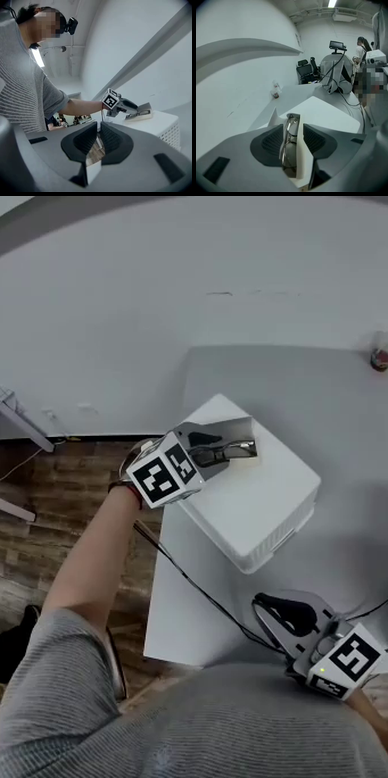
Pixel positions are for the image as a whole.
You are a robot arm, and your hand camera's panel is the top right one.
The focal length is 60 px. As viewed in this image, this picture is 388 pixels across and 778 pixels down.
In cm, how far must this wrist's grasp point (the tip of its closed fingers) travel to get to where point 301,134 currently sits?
4.9

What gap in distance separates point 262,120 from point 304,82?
145.8 centimetres

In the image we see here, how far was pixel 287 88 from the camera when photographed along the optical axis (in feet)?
3.18

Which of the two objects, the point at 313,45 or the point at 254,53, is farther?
the point at 313,45

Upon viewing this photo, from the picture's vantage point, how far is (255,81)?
564 mm

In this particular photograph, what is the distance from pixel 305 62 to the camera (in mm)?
1671

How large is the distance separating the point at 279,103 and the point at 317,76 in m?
1.93

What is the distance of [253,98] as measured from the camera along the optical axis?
0.53 metres

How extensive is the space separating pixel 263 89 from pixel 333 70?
30.17 inches

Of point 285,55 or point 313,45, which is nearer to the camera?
point 285,55

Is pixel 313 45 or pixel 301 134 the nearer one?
pixel 301 134

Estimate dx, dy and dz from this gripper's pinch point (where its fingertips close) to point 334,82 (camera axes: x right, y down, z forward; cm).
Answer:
(34.3, -16.2, 28.5)

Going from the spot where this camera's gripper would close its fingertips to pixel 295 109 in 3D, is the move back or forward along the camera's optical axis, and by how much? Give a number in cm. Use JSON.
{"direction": "forward", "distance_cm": 11.8}

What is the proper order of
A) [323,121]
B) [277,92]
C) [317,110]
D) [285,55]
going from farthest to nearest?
[285,55], [277,92], [317,110], [323,121]

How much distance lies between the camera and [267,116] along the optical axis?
1.675ft

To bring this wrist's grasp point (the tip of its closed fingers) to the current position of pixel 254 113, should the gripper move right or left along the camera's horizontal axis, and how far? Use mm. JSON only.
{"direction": "left", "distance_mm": 414}

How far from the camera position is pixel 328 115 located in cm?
16.5

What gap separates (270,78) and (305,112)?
74.4 centimetres

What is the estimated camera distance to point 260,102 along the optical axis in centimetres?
61.5

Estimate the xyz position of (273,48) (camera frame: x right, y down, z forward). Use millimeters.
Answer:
(-326, -829, 781)

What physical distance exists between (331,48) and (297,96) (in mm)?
571

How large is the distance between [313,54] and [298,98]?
9.279 ft

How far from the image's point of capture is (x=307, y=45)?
2.15 metres

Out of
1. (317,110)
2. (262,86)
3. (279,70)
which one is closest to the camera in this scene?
(317,110)

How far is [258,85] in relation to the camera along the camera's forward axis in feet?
1.96

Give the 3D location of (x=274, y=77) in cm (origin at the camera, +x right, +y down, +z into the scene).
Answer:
(-28.0, -28.5, 84.3)

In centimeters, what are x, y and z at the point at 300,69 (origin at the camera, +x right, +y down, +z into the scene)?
(28.2, -84.3, 171.1)
